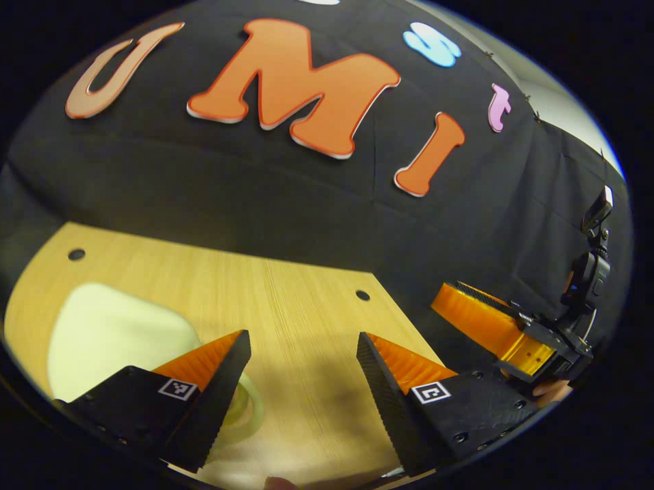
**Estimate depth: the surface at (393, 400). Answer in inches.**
I'd say 3.0 inches.

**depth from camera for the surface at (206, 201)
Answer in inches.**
Estimated at 18.0 inches.

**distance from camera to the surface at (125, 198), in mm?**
It's about 348 millimetres away.

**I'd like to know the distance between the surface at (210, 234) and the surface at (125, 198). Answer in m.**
About 0.268 metres apart.

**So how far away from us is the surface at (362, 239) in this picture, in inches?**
I'd estimate 25.9 inches.

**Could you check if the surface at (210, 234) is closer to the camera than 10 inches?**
No

